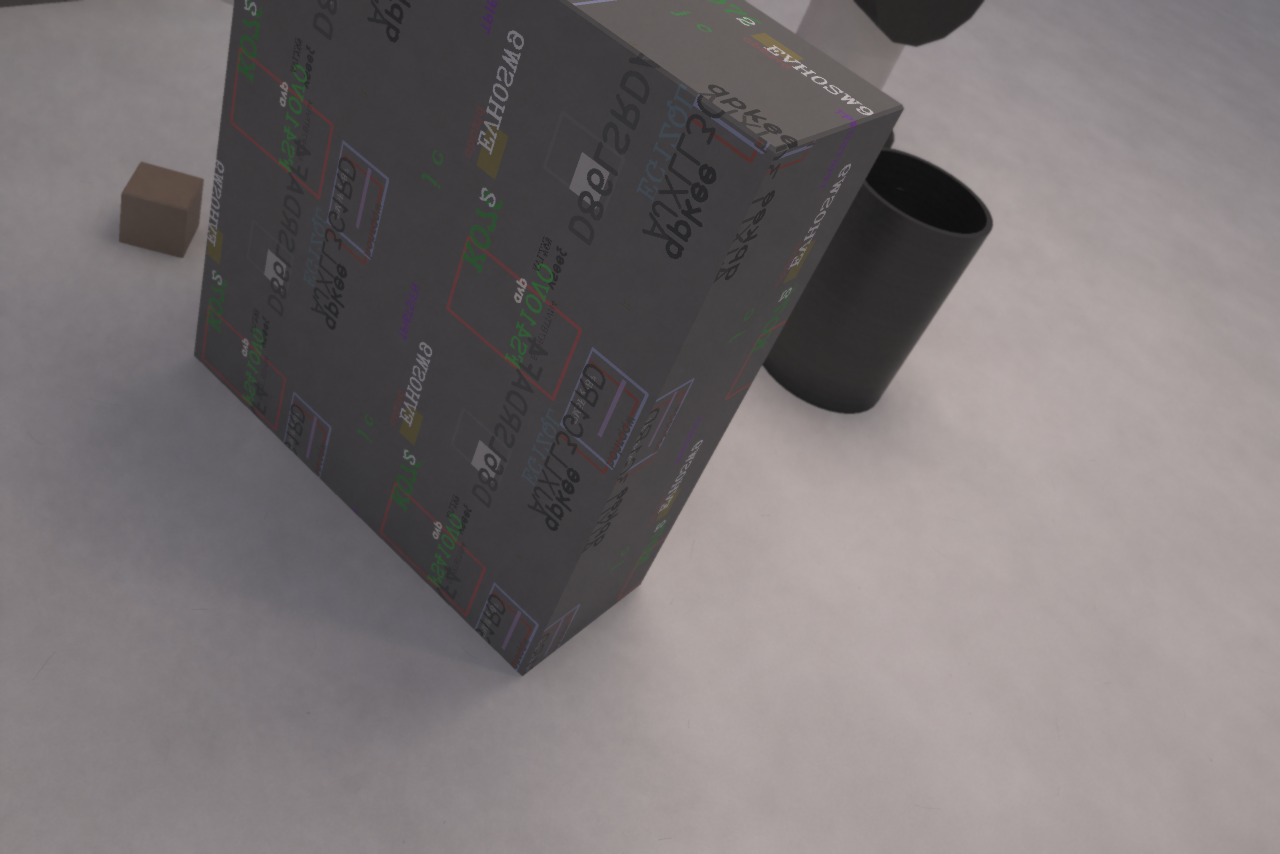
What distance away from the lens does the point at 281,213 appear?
1.121 feet

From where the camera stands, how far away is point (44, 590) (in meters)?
0.32

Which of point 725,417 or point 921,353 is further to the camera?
point 921,353

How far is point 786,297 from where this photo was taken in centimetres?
30.6

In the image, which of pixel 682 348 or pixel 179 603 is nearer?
pixel 682 348

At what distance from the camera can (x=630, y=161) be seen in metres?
0.25

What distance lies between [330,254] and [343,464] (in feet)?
0.25

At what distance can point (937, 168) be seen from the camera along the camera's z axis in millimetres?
507

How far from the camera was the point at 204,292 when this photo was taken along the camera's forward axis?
0.39m

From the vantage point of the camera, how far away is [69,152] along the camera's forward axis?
1.527 ft

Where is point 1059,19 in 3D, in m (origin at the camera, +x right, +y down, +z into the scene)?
(0.469, -0.456, 1.230)

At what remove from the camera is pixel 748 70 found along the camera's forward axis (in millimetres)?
257

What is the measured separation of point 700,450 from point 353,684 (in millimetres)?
127

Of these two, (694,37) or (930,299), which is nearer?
(694,37)

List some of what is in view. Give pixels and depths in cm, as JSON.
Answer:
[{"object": "box", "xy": [518, 268], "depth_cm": 28.9}, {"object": "block", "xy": [160, 209], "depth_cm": 42.6}]

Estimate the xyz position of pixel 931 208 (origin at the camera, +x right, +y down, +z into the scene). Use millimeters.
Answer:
(137, -103, 516)

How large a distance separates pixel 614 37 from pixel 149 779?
0.22m

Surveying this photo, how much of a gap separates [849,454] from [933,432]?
6.2 centimetres
